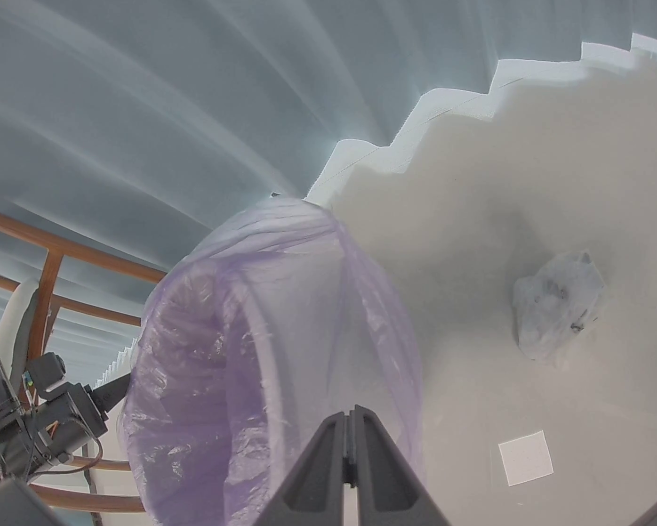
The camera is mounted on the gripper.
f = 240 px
(1) Can you tell how far the spot at pixel column 298, row 187 is from the camera (cm)?
Solution: Somewhere near 47.3 cm.
(2) How far is the spot at pixel column 396, row 162 from where the picture was taken (cm)?
Solution: I'd estimate 44.1 cm.
(3) Can you tell me whether the spot at pixel column 559, row 416 or the spot at pixel column 350, row 163 is closer to the camera?
Solution: The spot at pixel column 559, row 416, I think.
(4) Where along the depth axis is the spot at pixel column 447, row 222, counting from the camera (cm)?
Solution: Depth: 33.3 cm.
(5) Find out if the spot at pixel column 541, row 349 is farther than 8.8 cm from the camera
Reply YES or NO.
Solution: YES
(6) Tell me how far into the scene the spot at pixel column 438, row 128 sits, measured from the camera. Use cm.
Solution: It's roughly 41.6 cm from the lens.
